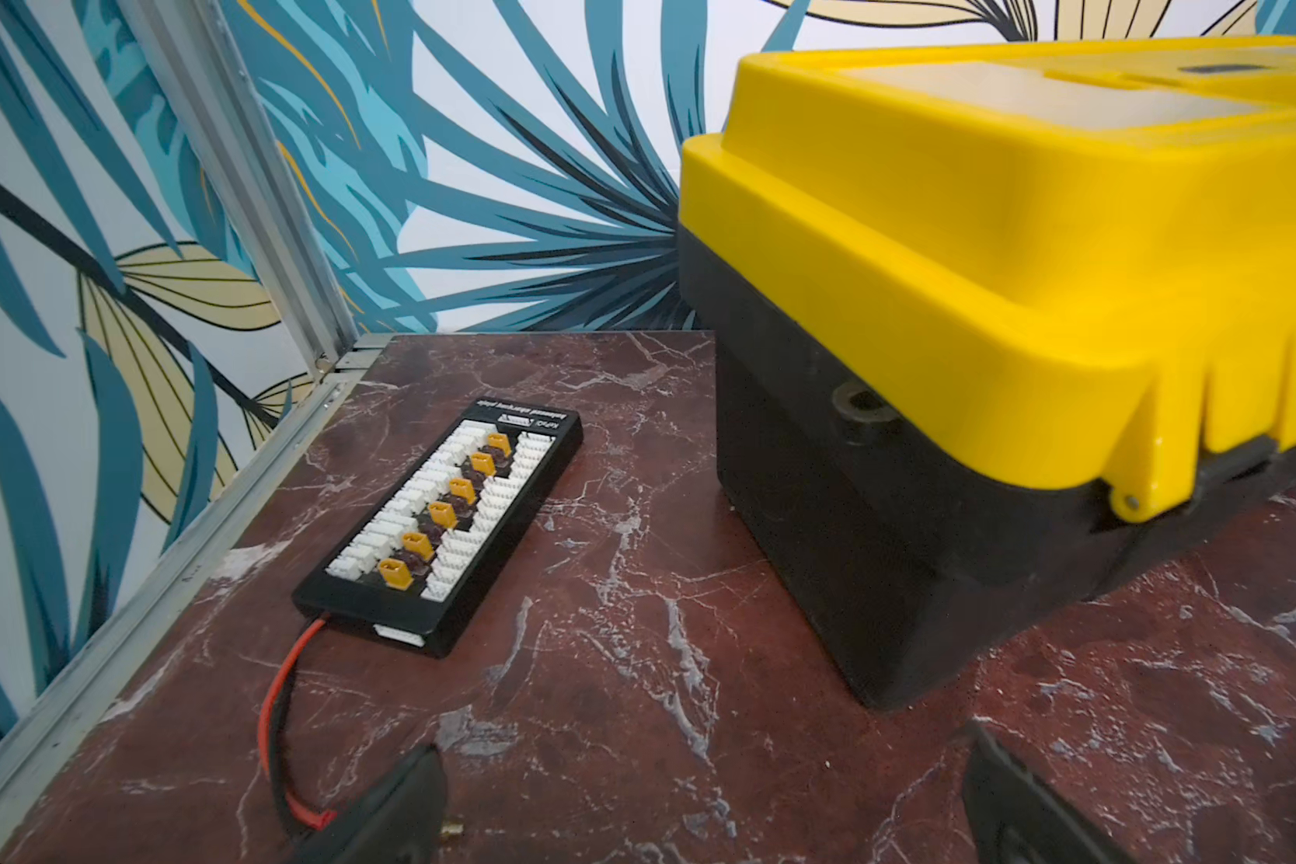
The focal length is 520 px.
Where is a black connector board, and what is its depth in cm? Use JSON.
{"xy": [401, 584], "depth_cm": 22.2}
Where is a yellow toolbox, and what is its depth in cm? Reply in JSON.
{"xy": [1069, 280], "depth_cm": 9.1}
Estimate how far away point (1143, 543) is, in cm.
20.5
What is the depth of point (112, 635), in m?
0.237
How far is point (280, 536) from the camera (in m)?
0.261
